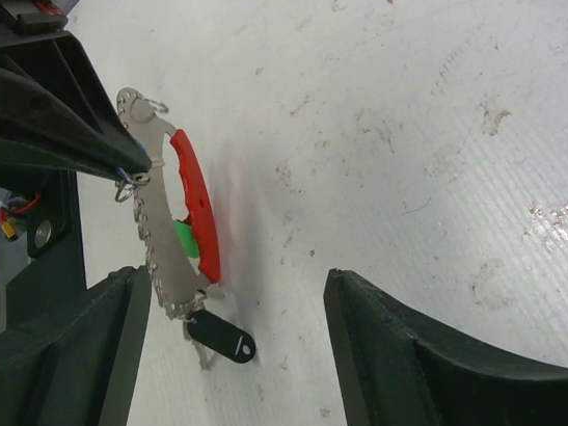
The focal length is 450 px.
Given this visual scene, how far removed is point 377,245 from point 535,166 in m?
0.089

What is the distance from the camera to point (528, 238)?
0.228 m

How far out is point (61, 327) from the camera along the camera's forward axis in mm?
88

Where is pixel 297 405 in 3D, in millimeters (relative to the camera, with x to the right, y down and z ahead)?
(8, 113, 263)

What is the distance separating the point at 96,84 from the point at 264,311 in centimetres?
17.0

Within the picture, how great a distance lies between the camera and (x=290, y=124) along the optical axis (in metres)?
0.334

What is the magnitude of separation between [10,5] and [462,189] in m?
0.232

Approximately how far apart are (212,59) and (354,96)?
161 mm

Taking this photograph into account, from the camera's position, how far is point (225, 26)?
0.412 meters

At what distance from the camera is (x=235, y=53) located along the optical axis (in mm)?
394

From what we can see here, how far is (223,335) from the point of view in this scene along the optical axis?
279 mm

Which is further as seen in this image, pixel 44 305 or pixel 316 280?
pixel 44 305

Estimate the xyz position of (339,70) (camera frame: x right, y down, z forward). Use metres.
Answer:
(0.038, -0.101, 0.325)

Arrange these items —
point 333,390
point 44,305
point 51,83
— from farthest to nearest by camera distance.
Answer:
point 44,305 > point 333,390 > point 51,83

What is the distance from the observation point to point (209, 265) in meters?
0.311

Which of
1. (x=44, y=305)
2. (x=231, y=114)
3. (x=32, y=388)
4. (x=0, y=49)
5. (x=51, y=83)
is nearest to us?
(x=32, y=388)

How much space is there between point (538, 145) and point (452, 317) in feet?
0.319

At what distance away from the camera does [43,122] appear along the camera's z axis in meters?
0.184

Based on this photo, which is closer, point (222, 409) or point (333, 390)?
point (333, 390)

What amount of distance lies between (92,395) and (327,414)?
7.30 inches

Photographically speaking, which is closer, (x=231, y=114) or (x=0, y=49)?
(x=0, y=49)

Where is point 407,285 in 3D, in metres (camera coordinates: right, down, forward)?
(0.067, 0.039, 0.252)

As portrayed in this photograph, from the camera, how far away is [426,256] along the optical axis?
0.824ft
